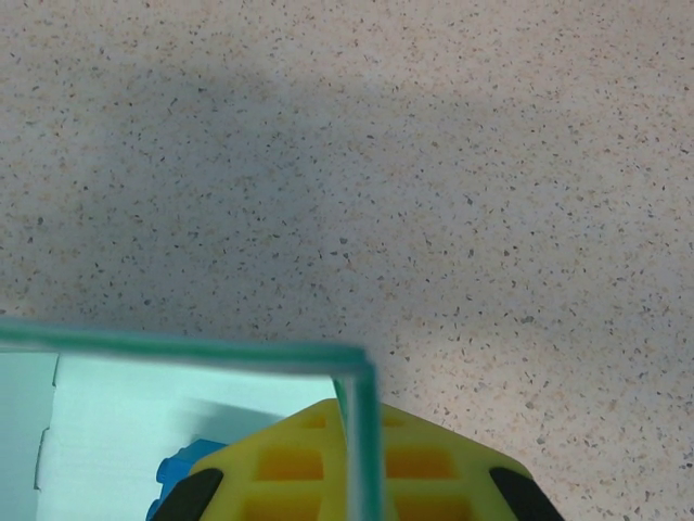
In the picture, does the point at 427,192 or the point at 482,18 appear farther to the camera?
the point at 482,18

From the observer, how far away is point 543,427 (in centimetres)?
21.3

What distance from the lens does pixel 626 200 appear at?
0.25 m

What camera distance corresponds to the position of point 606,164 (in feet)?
0.85

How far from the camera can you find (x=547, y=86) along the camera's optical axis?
10.90 inches

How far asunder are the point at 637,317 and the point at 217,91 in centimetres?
28.0

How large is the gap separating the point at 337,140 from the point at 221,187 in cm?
7.5

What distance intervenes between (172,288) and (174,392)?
57 millimetres

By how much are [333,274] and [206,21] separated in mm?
196

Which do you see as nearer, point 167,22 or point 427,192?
point 427,192

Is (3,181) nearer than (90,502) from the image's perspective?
No

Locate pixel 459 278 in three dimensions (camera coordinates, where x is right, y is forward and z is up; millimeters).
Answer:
(61, 235, -7)

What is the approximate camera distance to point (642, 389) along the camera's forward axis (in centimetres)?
22.0

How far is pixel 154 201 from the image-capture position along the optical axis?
24.2 cm

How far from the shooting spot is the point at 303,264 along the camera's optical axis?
0.23 meters

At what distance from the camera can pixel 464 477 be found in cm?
6.2

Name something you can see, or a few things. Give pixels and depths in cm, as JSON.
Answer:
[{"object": "paper box", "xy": [163, 407], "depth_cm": 19.7}]

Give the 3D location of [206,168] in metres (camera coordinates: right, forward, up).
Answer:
(-0.084, 0.249, 0.056)
